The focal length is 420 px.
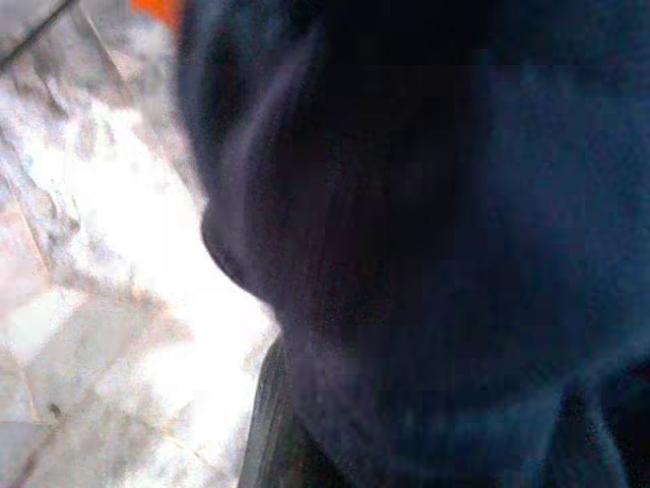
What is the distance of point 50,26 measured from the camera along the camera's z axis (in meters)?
0.904

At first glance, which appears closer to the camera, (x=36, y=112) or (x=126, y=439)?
(x=126, y=439)

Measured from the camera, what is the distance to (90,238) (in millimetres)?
756

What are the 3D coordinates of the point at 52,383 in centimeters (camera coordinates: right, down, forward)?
(-45.8, 23.2, 67.7)

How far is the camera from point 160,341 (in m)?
0.704

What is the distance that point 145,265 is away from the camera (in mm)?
745

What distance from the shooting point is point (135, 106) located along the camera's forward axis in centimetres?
84.8

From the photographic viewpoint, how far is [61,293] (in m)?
0.723

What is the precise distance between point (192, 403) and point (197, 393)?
16 millimetres

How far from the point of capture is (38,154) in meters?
0.807

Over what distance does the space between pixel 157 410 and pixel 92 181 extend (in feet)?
1.470

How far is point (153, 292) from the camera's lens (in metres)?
0.730

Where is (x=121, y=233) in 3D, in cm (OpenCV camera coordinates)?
(-38.5, -1.9, 76.1)

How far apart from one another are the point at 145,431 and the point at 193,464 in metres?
0.094

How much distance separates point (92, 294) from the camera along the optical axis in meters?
0.724

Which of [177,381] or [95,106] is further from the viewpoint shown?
[95,106]

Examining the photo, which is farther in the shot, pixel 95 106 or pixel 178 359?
pixel 95 106

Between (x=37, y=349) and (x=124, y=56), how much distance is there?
61.9cm

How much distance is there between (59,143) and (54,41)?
263 millimetres

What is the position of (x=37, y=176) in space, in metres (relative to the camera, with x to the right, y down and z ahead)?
(-0.565, -0.130, 0.791)

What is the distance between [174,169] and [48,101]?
315mm
